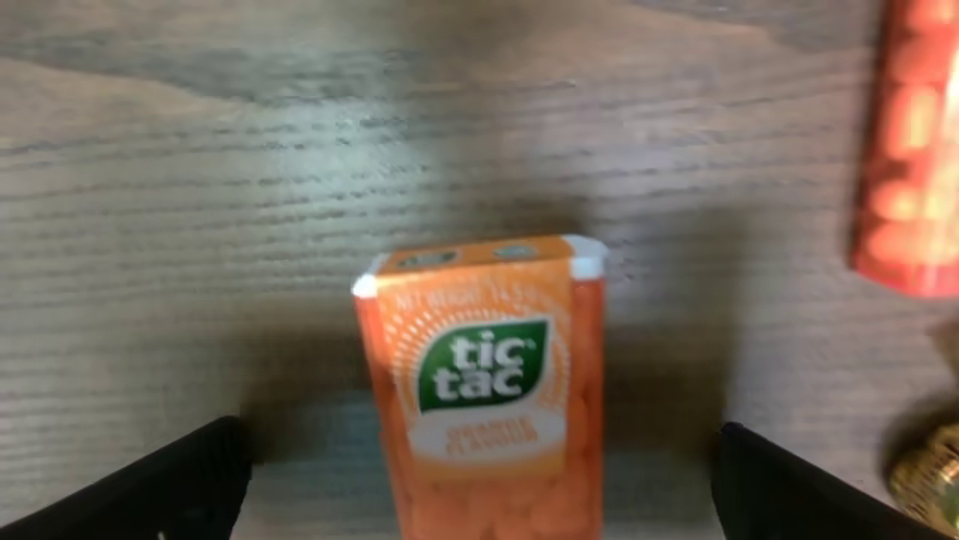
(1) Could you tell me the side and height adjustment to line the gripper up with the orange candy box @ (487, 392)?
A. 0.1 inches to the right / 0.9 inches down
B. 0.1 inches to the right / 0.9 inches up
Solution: B.
